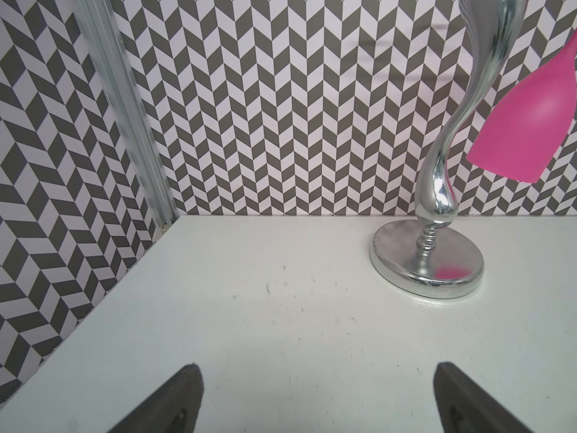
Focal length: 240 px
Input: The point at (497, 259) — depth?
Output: Around 34.0 centimetres.
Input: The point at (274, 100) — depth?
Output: Around 41.3 centimetres.
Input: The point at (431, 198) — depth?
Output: Around 30.1 centimetres.
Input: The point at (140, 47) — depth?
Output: Around 40.0 centimetres.
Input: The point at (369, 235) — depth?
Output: Around 40.8 centimetres.
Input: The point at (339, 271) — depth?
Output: Around 34.3 centimetres.
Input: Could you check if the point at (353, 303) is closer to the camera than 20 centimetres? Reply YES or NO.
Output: NO
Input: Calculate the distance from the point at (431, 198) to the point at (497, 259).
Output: Roughly 15.6 centimetres.
